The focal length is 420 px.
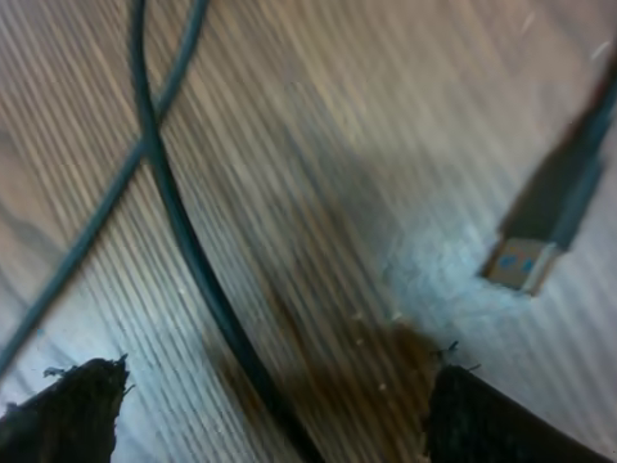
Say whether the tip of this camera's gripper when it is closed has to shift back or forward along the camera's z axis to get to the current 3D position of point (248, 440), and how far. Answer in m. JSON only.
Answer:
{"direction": "forward", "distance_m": 0.023}

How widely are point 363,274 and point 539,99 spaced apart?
0.065 metres

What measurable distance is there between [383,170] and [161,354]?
0.083m

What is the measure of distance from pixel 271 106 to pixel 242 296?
0.182 feet

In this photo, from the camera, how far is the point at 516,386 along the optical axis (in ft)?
0.366

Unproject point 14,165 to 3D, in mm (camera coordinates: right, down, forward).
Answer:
(-95, -21, 127)

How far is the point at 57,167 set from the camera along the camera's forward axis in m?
0.126

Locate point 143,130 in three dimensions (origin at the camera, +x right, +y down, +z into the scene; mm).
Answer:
(-50, -31, 123)

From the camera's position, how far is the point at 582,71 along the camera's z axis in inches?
4.43

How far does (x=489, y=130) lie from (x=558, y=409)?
0.074 meters

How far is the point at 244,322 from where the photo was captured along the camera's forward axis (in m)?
0.118

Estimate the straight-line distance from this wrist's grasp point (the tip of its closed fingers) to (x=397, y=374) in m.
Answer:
0.037

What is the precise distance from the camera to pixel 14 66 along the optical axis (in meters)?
0.128

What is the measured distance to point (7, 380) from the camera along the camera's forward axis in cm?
12.5

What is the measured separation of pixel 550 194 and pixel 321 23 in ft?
0.252

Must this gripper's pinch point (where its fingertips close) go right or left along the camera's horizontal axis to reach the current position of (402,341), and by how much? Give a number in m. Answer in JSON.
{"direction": "right", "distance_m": 0.032}

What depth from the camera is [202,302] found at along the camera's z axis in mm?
120

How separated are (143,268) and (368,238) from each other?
0.067 meters

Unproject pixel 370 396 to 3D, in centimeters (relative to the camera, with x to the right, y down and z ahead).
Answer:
(1.7, 4.5, 11.5)

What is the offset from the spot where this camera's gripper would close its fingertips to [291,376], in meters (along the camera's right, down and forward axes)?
(0.002, 0.006, 0.022)

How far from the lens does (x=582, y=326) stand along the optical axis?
110mm

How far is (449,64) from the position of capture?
4.56 inches
